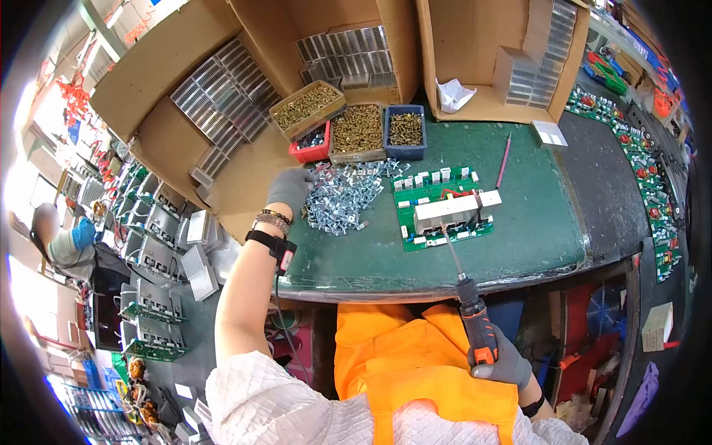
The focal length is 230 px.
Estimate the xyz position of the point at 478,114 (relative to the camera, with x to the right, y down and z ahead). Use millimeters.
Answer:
(326, -268, 504)

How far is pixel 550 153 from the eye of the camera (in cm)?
42.5

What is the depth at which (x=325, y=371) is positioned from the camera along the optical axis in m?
0.72

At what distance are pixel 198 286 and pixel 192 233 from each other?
14.7 centimetres

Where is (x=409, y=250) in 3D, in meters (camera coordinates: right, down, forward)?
(0.102, 0.070, 0.427)

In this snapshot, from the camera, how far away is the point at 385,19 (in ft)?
1.08

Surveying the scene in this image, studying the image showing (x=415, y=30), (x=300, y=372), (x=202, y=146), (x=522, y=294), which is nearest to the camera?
(x=415, y=30)

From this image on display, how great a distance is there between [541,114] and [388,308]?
732 millimetres

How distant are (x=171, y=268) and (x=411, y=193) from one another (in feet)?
2.26

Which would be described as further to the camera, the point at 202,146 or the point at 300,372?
the point at 300,372

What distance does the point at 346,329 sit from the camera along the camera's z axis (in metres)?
0.49

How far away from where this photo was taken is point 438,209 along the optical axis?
1.173 ft

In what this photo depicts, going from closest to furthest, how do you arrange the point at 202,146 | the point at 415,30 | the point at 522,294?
the point at 415,30 < the point at 202,146 < the point at 522,294

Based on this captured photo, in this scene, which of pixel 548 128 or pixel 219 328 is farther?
pixel 548 128

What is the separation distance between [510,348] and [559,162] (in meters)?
0.48

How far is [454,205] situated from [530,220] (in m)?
0.22

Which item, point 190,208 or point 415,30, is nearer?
point 415,30

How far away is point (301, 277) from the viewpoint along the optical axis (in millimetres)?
447

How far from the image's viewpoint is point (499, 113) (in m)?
0.50

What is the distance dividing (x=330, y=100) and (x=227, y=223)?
41.7 cm

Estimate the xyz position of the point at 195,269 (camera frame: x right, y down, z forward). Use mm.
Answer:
(-425, 146, 483)

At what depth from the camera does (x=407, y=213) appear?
1.470ft

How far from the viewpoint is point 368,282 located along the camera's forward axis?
416 millimetres
